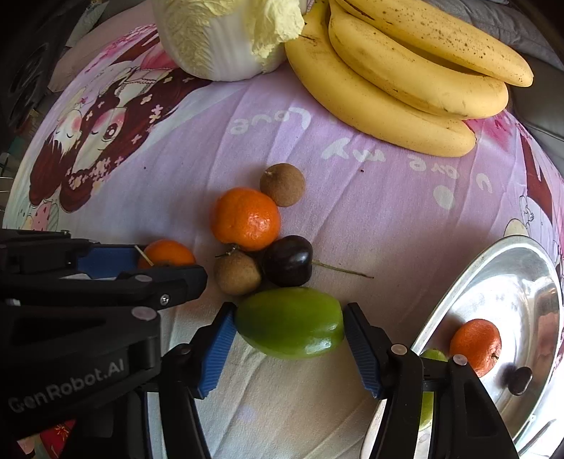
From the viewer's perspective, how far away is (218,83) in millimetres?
160

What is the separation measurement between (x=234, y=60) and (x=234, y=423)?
0.801 ft

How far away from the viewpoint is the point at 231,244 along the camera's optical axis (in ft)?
0.358

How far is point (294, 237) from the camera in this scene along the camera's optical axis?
0.364 ft

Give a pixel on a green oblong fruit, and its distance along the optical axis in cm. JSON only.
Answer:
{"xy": [289, 326], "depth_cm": 8.6}

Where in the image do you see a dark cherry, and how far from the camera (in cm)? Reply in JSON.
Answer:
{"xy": [288, 259], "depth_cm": 10.6}

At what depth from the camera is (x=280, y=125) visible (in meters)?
0.140

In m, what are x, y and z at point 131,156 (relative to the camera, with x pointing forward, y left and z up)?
(0.148, 0.127, 0.064)

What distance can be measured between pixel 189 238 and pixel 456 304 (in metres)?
0.177

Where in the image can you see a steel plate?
(499, 282)

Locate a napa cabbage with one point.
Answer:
[226, 34]

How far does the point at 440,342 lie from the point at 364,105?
16.1cm

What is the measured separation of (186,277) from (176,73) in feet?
0.698

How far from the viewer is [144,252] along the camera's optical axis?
10.6 cm

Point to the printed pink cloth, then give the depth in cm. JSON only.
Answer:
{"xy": [373, 210], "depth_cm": 12.5}

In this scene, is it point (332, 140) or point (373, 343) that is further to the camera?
point (332, 140)

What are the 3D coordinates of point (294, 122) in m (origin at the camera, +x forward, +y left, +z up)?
(0.141, -0.008, 0.075)

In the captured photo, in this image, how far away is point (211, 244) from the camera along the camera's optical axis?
0.126 m

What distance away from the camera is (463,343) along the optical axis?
0.279 feet

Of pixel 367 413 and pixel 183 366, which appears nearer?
pixel 183 366

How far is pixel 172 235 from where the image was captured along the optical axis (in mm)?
129

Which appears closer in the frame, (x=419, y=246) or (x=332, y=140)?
(x=419, y=246)
